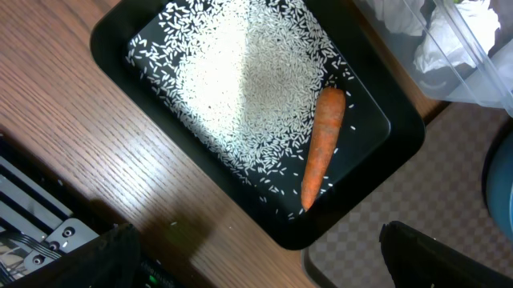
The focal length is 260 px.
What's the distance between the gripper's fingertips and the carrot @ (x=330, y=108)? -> About 18.1 cm.
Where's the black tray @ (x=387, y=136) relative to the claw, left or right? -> Right.
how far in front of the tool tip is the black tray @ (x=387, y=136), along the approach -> About 19.4 cm.
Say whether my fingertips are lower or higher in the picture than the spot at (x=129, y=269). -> Higher.
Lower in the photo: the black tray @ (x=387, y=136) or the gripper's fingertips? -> The gripper's fingertips.
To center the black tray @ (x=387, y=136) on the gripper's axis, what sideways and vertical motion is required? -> Right 14.5 cm, down 4.7 cm.
